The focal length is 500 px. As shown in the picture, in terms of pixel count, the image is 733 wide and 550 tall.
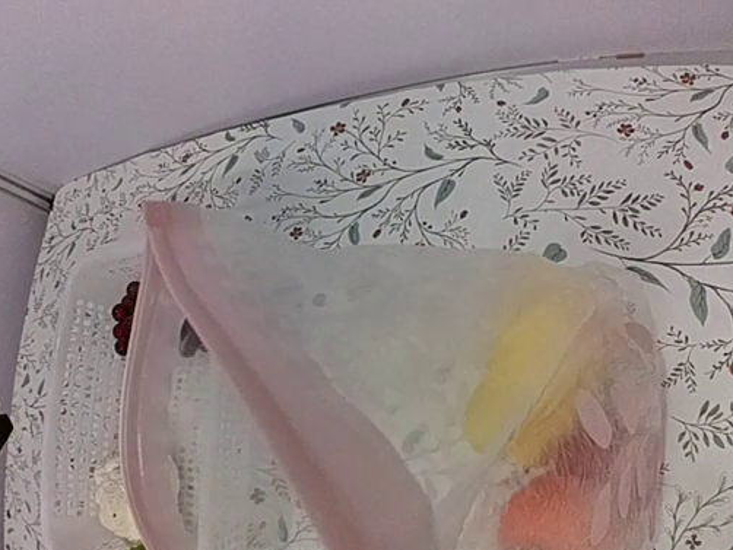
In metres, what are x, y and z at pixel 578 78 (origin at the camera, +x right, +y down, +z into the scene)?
(0.203, -0.195, 0.429)

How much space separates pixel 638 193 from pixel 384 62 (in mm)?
290

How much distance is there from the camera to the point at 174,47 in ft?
1.570

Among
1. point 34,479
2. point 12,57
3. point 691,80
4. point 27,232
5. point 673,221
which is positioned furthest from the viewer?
point 27,232

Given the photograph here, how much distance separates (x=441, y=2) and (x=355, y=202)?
0.212m

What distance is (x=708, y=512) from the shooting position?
27.7 centimetres

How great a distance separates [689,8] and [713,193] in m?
0.183

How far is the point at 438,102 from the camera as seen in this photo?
488mm

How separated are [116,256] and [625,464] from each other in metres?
0.504

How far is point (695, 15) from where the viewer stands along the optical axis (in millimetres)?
357

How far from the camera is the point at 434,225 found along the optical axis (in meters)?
0.448

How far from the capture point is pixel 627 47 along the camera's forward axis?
1.383 ft

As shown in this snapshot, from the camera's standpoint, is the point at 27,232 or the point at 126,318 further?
the point at 27,232

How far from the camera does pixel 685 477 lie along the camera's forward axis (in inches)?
11.56

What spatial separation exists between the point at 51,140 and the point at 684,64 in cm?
84.0

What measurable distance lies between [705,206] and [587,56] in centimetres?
20.4

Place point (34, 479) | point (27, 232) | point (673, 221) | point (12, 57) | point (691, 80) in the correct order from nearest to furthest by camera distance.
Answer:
point (673, 221) < point (691, 80) < point (12, 57) < point (34, 479) < point (27, 232)

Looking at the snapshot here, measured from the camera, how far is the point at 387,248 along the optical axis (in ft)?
1.497

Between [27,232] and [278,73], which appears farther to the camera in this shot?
[27,232]

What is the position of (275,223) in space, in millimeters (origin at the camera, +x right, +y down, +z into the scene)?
(-98, -55, 527)

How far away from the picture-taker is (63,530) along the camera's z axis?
0.424 meters

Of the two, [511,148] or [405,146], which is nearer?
[511,148]

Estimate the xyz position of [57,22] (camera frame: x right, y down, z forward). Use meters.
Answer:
(-0.336, -0.275, 0.423)
